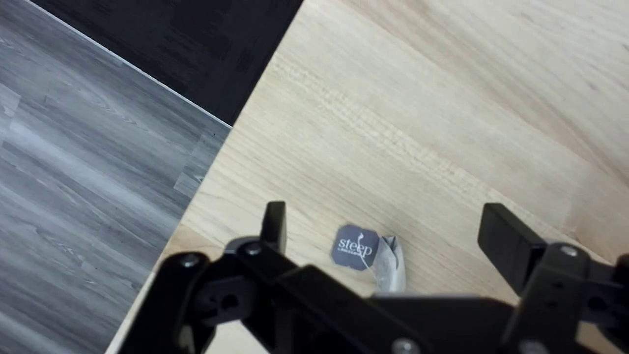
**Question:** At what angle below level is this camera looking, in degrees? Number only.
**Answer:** 78

